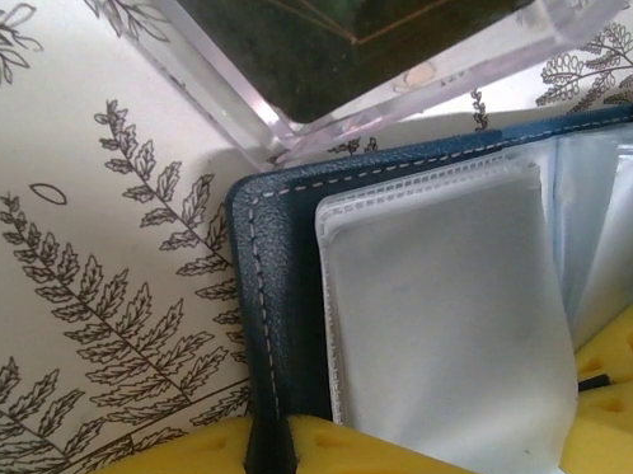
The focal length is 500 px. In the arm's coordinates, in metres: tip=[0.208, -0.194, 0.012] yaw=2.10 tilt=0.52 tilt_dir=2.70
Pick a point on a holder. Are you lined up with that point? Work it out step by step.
Holder: at (271, 242)
Spot straight below the gripper: (271, 436)
Gap right in the image ≈ -0.001 m
Gap up in the image ≈ 0.038 m
Image right, in the arm's axes = (cos(yaw), sin(yaw)) = (cos(2.10), sin(2.10)) = (-0.505, 0.863)
Image up, in the arm's axes = (-sin(yaw), cos(yaw)) = (-0.863, -0.505)
Move = gap right · image right + gap up · image up = -0.001 · (-0.505, 0.863) + 0.038 · (-0.863, -0.505) = (-0.032, -0.020) m
Goal = tip + move = (0.208, -0.194) + (-0.032, -0.020) = (0.176, -0.214) m
Length of the move = √((-0.032)² + (-0.020)²) = 0.038 m
Lined up (within 0.02 m)? 0.038 ≥ 0.02, so no
